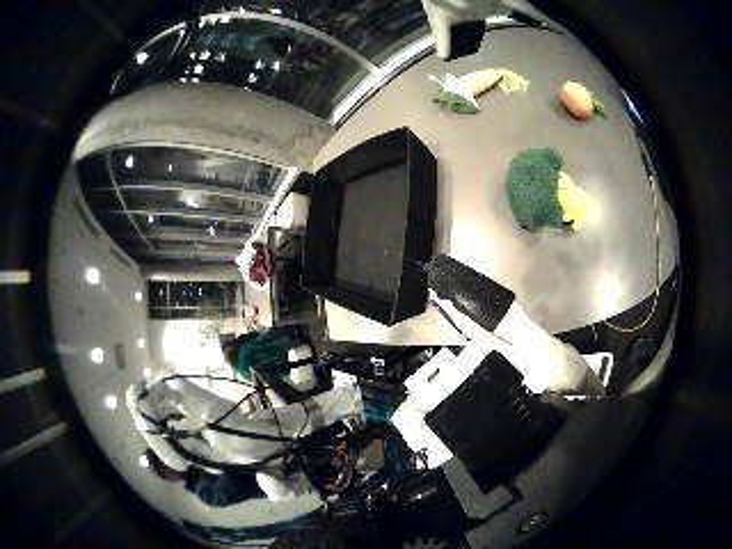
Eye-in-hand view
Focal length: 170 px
Operator: Compare the spot at pixel (261, 376) with the spot at pixel (488, 255): which one is closer to the camera? Reply in plain English.
Robot: It's the spot at pixel (488, 255).
Operator: Compare the spot at pixel (504, 218) with the spot at pixel (346, 113): which one is closer to the camera? Reply in plain English.
Robot: It's the spot at pixel (504, 218).
Operator: Compare the spot at pixel (499, 252) with the spot at pixel (325, 204): which one is closer to the camera? Reply in plain English.
Robot: It's the spot at pixel (499, 252).
Operator: Estimate how far from the lens the spot at pixel (341, 252) is. Measure in inches. No need to be exact. Reply in plain English.
Robot: About 24 inches from the camera.
